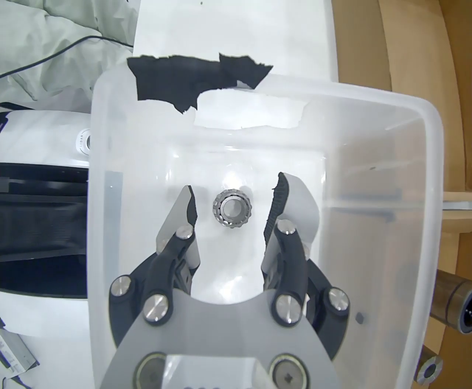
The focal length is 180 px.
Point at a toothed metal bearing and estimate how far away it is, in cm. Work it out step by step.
Location: (233, 209)
Edges: (214, 200), (250, 215)
Size in pixels = sqrt((250 - 214)^2 + (215 - 200)^2) = 39 px
Real size ≈ 3.7 cm
Distance from the camera = focal length * real size / size in pixels = 180 * 3.7 / 39 = 17.1 cm
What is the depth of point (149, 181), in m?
0.175
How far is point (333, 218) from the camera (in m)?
0.181
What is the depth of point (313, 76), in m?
0.189
